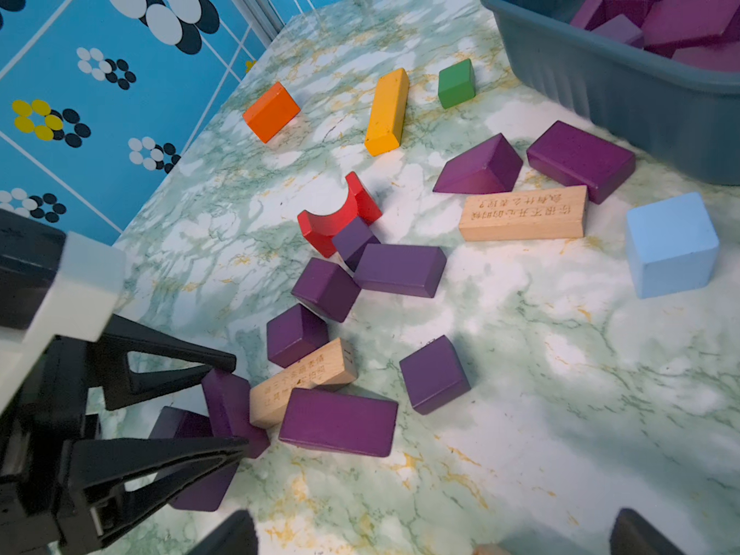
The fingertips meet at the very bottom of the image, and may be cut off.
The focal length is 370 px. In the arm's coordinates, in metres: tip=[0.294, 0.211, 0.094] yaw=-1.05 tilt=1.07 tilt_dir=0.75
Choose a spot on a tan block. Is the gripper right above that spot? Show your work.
Tan block: pixel (324, 368)
Spot straight below the gripper: (481, 542)
Offset right in the image ≈ -0.097 m
Offset up in the image ≈ 0.090 m
Image right, in the arm's axes = (cos(yaw), sin(yaw)) = (cos(-1.05), sin(-1.05)) = (0.498, -0.867)
Image up, in the arm's axes = (-sin(yaw), cos(yaw)) = (0.867, 0.498)
Move = offset right × image right + offset up × image up = -0.097 × (0.498, -0.867) + 0.090 × (0.867, 0.498) = (0.030, 0.129) m
Goal = tip + move = (0.294, 0.211) + (0.030, 0.129) = (0.324, 0.340) m
Length of the move = √(0.030² + 0.129²) = 0.132 m
Lined up (within 0.02 m)? 0.132 ≥ 0.02, so no
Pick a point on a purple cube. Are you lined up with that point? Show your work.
Purple cube: pixel (568, 154)
Spot straight below the gripper: (481, 542)
Offset right in the image ≈ 0.068 m
Offset up in the image ≈ 0.193 m
Image right, in the arm's axes = (cos(yaw), sin(yaw)) = (cos(-1.05), sin(-1.05)) = (0.498, -0.867)
Image up, in the arm's axes = (-sin(yaw), cos(yaw)) = (0.867, 0.498)
Move = offset right × image right + offset up × image up = 0.068 × (0.498, -0.867) + 0.193 × (0.867, 0.498) = (0.201, 0.037) m
Goal = tip + move = (0.294, 0.211) + (0.201, 0.037) = (0.495, 0.248) m
Length of the move = √(0.201² + 0.037²) = 0.204 m
Lined up (within 0.02 m)? 0.204 ≥ 0.02, so no
